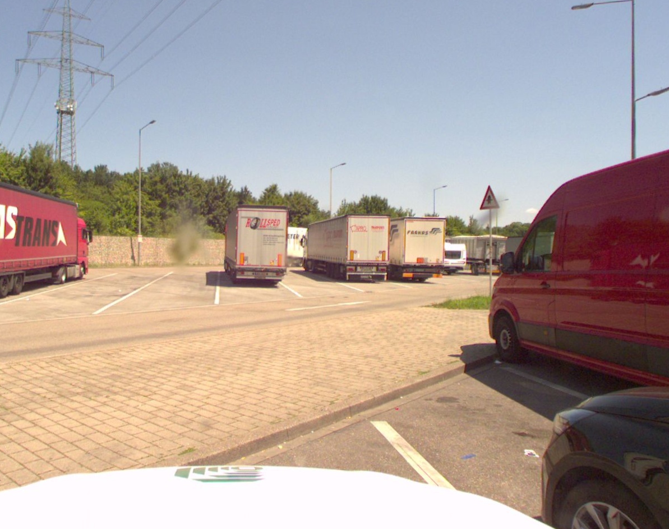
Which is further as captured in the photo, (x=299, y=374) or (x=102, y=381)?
(x=299, y=374)

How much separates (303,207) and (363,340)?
62.6m

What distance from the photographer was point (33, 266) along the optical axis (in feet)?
65.2

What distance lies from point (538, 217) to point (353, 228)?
2502 centimetres

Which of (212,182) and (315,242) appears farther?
(212,182)

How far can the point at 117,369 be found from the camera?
6.45 meters

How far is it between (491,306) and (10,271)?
1613 centimetres

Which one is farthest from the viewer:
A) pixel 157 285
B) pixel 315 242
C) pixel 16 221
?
pixel 315 242

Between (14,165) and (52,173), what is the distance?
10.2 ft

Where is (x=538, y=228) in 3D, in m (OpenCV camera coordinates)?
(2.62, -0.48, 8.23)

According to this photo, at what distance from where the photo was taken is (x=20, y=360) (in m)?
6.45

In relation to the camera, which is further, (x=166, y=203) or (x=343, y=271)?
(x=166, y=203)

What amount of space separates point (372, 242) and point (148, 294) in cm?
1586

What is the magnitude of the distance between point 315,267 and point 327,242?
17.0ft

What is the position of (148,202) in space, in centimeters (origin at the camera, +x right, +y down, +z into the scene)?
(-1847, -607, 5092)

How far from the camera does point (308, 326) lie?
11264 mm

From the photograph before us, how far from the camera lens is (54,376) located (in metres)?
5.89

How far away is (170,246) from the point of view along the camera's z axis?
163 feet

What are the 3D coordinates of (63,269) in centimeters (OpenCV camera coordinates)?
(-1304, 26, 2396)

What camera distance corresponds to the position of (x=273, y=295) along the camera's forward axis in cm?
2262

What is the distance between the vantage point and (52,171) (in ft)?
138

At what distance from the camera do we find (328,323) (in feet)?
38.8

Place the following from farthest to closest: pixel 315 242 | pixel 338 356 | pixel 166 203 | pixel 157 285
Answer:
pixel 166 203
pixel 315 242
pixel 157 285
pixel 338 356
